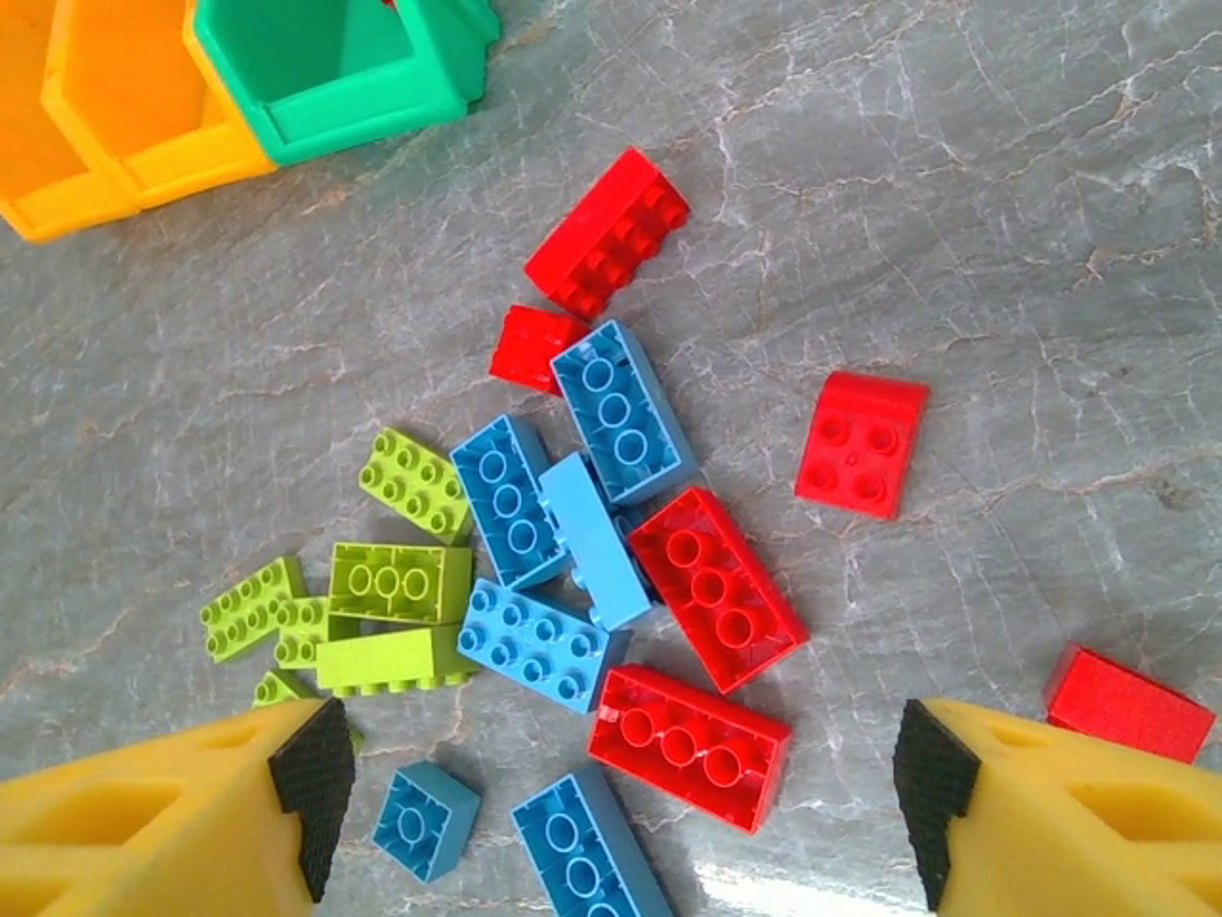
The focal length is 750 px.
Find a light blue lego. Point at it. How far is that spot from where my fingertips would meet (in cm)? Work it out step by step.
Where the fingertips would meet: at (621, 733), depth ≈ 9.3 cm
Light blue lego: at (583, 851), depth ≈ 26.8 cm
Forward = object depth − fingertip depth = 26.8 − 9.3 = 17.5 cm
Right of the fingertips ≈ -1.3 cm
Down from the fingertips ≈ 10.9 cm
Total distance = √(forward² + right² + down²) = √(17.5² + (-1.3)² + 10.9²) = 20.7 cm
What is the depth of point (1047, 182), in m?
0.24
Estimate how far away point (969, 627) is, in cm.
23.6
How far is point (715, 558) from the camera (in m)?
0.26
